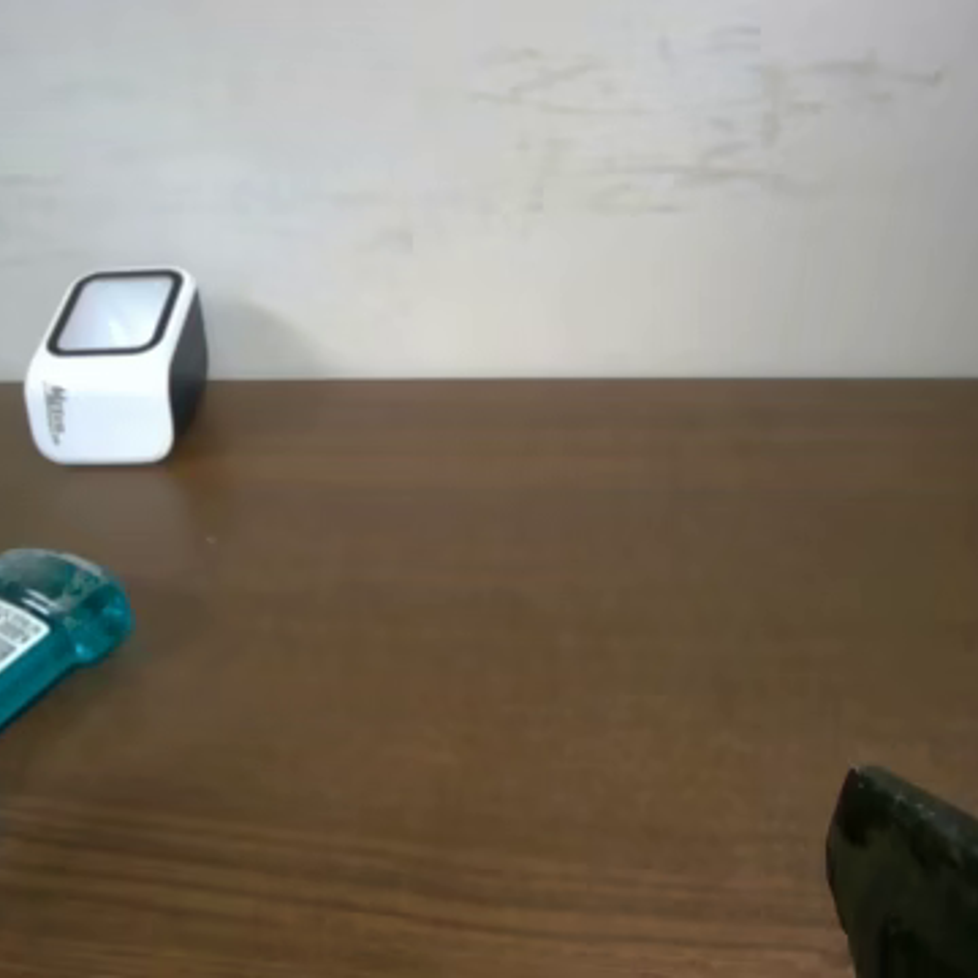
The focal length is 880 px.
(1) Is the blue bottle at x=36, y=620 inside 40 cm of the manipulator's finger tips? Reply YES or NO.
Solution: YES
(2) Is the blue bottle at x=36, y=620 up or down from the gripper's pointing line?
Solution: down
